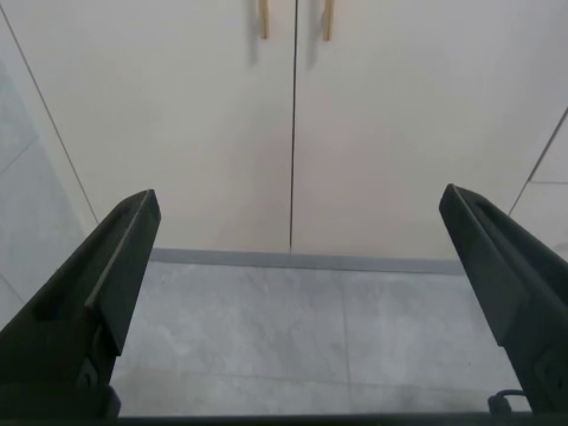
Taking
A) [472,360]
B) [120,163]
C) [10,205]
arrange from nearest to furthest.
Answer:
[10,205] < [120,163] < [472,360]

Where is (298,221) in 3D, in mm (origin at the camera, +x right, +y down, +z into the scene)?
(26, 18, 771)

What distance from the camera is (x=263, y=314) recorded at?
2.880ft

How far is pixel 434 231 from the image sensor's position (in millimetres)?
780

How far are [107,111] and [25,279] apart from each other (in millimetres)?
299

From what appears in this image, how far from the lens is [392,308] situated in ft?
2.910

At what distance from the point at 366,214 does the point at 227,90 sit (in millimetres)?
356

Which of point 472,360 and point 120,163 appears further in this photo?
point 472,360

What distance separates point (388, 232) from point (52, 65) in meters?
0.650

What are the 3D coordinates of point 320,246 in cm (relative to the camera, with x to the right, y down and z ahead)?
(7.4, 7.2, 82.5)

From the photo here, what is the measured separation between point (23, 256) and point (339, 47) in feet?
1.878

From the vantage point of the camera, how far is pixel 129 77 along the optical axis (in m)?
0.554

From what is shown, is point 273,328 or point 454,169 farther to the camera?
point 273,328

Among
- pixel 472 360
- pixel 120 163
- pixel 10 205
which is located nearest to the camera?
pixel 10 205

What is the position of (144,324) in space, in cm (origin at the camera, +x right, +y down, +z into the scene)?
(-31.8, 25.3, 85.3)

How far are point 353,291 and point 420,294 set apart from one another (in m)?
0.158

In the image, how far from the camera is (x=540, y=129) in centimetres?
60.9

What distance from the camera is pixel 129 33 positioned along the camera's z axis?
51.0 centimetres

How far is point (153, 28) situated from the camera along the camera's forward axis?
50.5 cm

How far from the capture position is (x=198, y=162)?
0.664 metres

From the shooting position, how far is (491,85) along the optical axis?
0.557m

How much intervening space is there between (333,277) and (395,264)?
0.510ft
